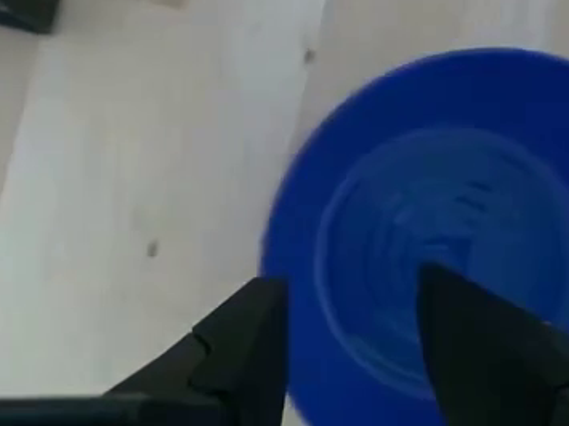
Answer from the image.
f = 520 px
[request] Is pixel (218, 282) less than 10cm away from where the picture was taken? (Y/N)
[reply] N
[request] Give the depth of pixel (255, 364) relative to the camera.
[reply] roughly 7.1cm
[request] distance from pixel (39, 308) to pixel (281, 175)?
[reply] roughly 9.5cm
